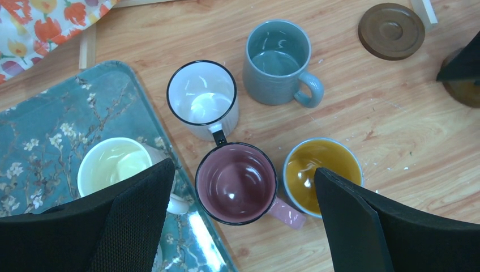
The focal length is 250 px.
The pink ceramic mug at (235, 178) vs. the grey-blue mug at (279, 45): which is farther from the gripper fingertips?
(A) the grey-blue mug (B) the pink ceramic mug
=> A
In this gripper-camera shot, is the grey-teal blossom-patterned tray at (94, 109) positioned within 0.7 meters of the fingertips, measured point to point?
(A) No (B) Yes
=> B
